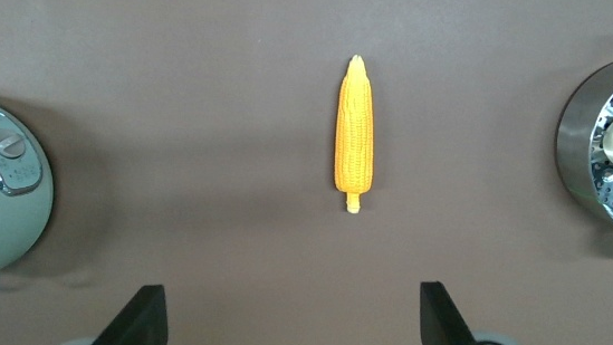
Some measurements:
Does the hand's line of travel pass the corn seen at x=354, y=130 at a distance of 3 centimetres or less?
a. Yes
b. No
b
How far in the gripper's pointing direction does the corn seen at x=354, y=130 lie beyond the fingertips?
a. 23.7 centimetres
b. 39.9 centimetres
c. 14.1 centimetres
b
